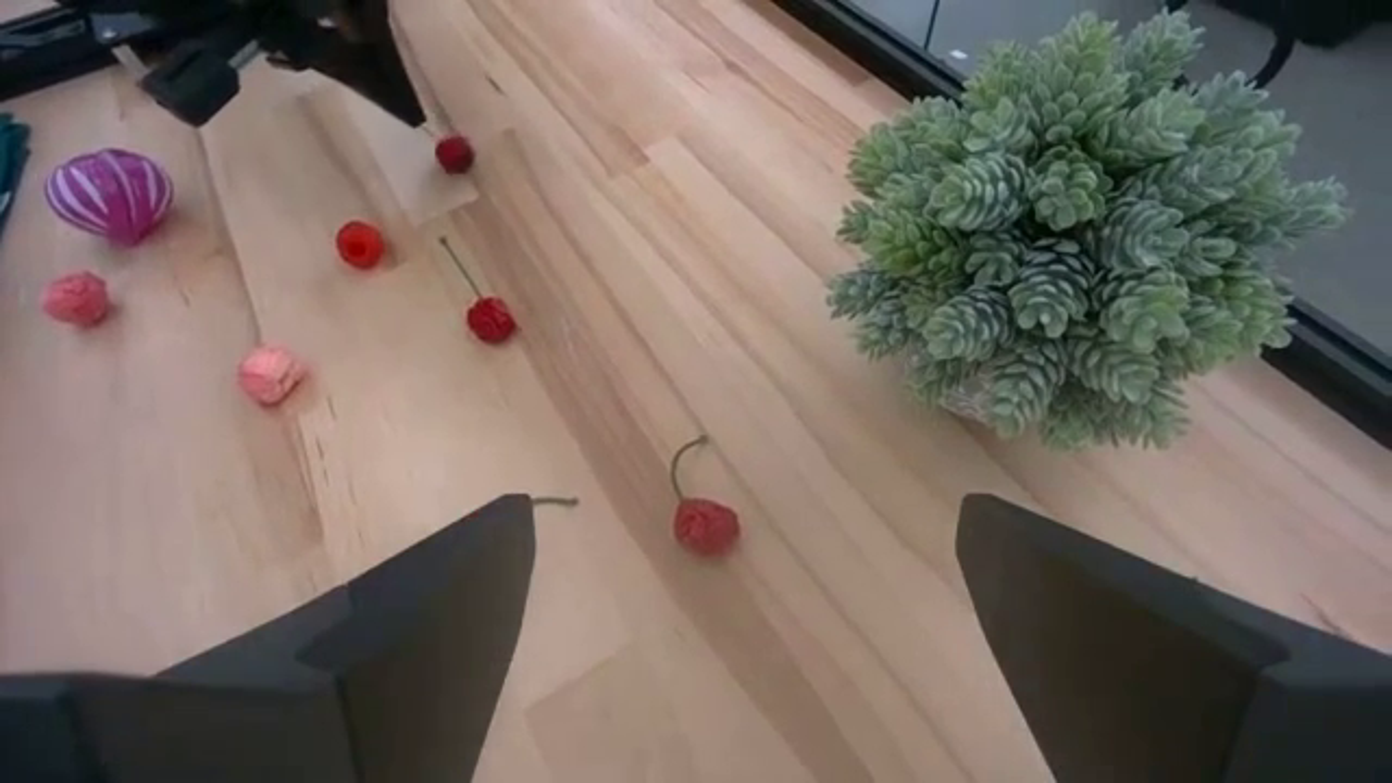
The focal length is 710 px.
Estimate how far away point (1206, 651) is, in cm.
6.3
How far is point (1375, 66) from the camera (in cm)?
166.3
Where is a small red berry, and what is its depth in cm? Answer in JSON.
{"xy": [359, 240], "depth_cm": 37.0}
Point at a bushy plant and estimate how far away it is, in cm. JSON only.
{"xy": [1066, 225], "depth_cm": 19.4}
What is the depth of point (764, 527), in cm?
28.2
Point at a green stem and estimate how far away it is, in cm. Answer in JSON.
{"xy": [703, 438], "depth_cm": 30.6}
